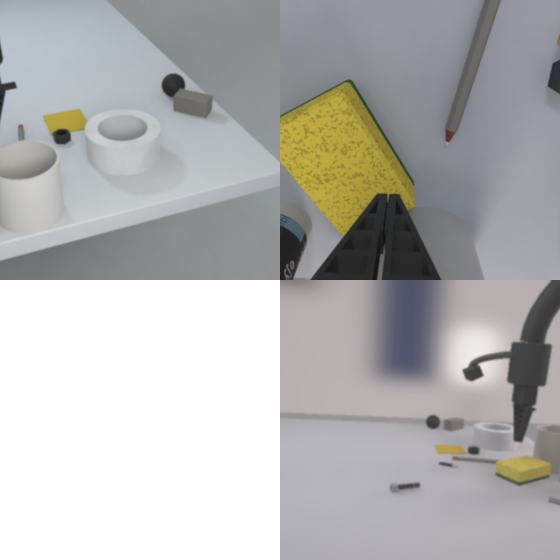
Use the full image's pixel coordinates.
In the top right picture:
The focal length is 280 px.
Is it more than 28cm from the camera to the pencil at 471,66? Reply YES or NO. NO.
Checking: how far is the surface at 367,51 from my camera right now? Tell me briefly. Somewhere near 17.5cm.
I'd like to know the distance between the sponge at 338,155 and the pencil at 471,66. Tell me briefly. Close to 9.7cm.
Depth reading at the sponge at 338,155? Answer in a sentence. It's roughly 17.3cm from the lens.
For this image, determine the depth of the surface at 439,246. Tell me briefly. Roughly 19.7cm from the viewpoint.
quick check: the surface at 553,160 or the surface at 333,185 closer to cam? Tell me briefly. Going with the surface at 333,185.
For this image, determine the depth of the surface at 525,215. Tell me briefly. Around 24.1cm.
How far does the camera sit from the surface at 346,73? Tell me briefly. 18.0cm or so.
